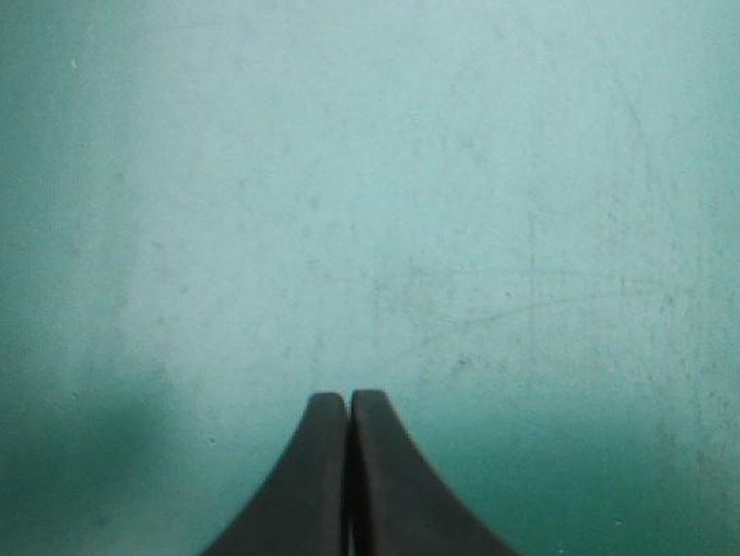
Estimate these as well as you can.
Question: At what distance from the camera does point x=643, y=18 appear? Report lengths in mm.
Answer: 321

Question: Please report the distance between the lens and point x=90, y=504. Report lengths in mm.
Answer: 189

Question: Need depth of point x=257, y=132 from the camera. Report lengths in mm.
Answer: 226

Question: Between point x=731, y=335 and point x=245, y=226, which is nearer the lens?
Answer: point x=245, y=226

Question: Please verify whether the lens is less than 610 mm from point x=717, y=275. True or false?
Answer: True.

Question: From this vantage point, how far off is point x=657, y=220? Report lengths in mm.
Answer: 307

